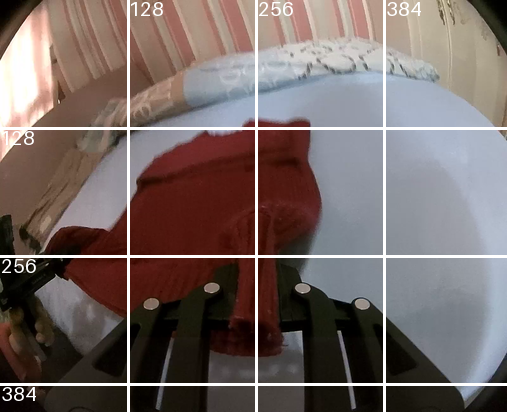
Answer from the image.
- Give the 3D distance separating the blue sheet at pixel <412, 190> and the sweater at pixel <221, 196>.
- Roughly 32.6 centimeters.
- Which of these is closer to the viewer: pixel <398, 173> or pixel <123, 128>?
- Pixel <398, 173>.
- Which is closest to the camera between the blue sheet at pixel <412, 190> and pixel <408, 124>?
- The blue sheet at pixel <412, 190>.
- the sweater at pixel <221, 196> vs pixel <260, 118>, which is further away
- Pixel <260, 118>.
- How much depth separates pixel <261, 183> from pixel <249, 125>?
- Roughly 16.7 centimeters.
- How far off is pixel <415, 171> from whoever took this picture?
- Roughly 26.4 centimeters.
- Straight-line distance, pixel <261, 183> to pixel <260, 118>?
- Roughly 30.6 centimeters.
